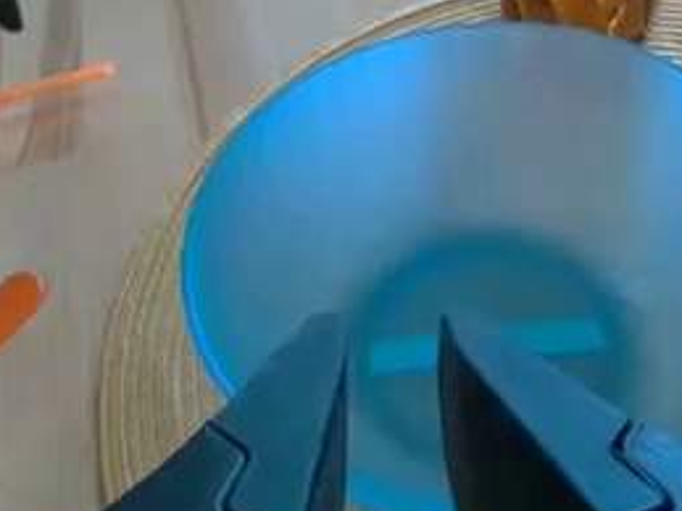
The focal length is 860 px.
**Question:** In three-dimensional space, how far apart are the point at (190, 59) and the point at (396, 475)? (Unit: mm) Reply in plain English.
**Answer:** ~239 millimetres

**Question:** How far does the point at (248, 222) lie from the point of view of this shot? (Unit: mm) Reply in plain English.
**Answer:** I'd say 276 millimetres.

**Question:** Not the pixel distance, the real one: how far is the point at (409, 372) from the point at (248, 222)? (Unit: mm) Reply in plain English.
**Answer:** Close to 75 millimetres.

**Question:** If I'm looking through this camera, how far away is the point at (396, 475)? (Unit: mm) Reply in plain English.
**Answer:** Roughly 269 millimetres.

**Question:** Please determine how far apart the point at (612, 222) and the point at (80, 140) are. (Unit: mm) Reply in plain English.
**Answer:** ~237 millimetres

